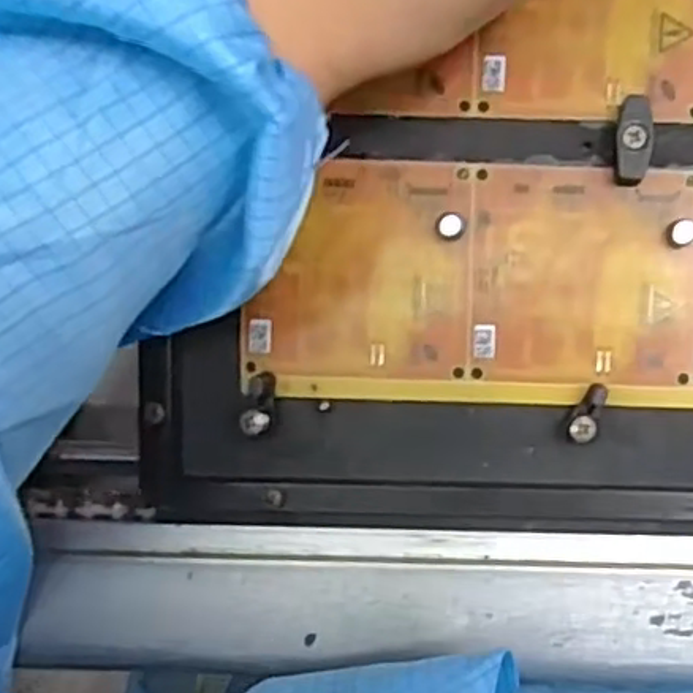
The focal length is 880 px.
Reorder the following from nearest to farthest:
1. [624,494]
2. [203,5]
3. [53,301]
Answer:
1. [203,5]
2. [53,301]
3. [624,494]

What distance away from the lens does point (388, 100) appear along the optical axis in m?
0.282

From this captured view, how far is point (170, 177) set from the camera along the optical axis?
0.663 ft

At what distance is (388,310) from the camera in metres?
0.283

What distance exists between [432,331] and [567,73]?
8.9cm

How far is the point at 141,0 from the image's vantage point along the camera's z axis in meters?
0.177

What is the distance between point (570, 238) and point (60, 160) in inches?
5.88

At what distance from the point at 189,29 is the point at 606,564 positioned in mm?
190

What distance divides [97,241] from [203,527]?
0.124 meters

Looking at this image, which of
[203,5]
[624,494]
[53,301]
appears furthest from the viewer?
[624,494]

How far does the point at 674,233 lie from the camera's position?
0.263 meters

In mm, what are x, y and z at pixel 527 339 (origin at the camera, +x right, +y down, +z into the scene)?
(58, -2, 277)

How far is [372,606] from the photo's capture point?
275mm

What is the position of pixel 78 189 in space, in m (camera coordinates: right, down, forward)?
(-0.052, -0.031, 0.196)

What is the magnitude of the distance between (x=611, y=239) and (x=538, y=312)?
32 millimetres

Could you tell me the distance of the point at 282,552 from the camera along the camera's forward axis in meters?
0.287

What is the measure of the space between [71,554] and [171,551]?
0.099ft

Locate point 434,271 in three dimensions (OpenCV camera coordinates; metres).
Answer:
(0.029, -0.023, 0.281)

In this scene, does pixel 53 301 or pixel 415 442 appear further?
pixel 415 442

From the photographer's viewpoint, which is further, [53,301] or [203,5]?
[53,301]

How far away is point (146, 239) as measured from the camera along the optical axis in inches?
8.16

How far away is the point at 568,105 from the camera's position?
275 millimetres
